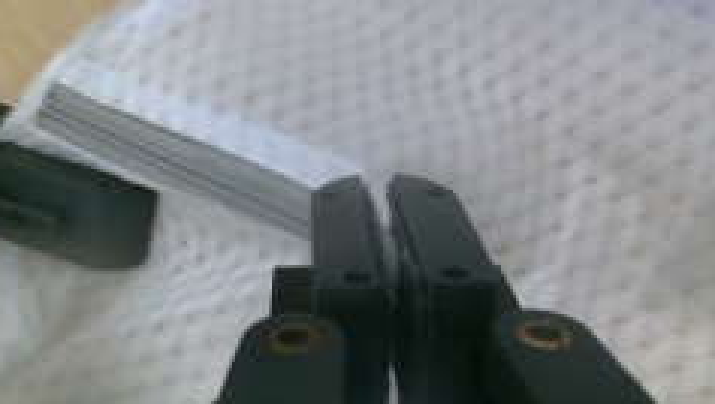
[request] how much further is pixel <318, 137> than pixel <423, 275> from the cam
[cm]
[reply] 8 cm
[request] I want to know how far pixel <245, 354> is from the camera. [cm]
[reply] 7 cm
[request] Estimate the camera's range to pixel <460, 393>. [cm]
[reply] 8 cm
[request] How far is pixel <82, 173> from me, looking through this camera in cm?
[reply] 15 cm
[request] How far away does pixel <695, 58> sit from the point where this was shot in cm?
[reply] 13 cm
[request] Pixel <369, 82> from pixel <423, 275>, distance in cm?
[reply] 9 cm
